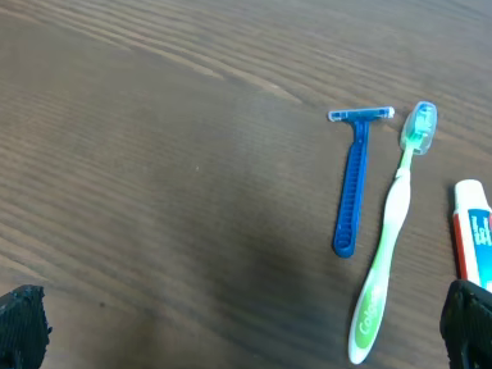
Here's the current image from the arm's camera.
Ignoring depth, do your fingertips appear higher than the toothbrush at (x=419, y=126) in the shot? No.
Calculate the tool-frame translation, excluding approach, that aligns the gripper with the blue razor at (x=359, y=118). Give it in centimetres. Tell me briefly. Shift 8.9 centimetres to the right and 3.3 centimetres down.
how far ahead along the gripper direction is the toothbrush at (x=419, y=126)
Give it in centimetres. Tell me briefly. About 19.5 centimetres along the axis.
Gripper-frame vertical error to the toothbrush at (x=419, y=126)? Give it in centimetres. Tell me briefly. It's 3.3 centimetres down in the gripper's frame.
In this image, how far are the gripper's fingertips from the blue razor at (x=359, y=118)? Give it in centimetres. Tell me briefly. That's about 22.9 centimetres.
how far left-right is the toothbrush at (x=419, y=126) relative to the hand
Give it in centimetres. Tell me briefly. Roughly 12.6 centimetres to the right for the toothbrush at (x=419, y=126).
